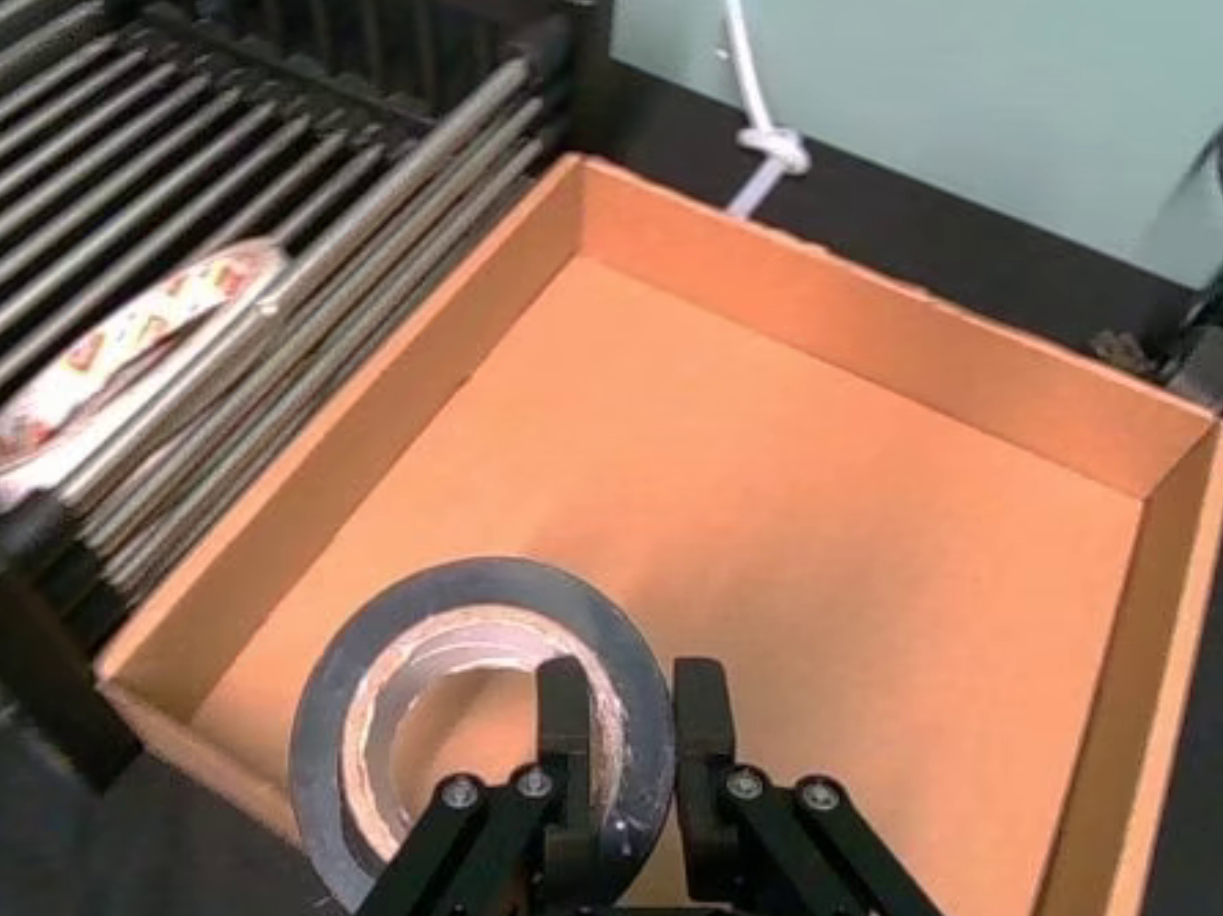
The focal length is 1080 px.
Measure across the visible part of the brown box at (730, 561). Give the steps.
Physical size ≈ 20.6 cm
Endpoints: (276, 463), (1190, 662)
Size in pixels = √((1190 − 276)² + (662 − 463)²) = 935 px
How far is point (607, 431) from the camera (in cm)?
31.1
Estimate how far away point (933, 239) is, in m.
0.369
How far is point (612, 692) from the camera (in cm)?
17.7
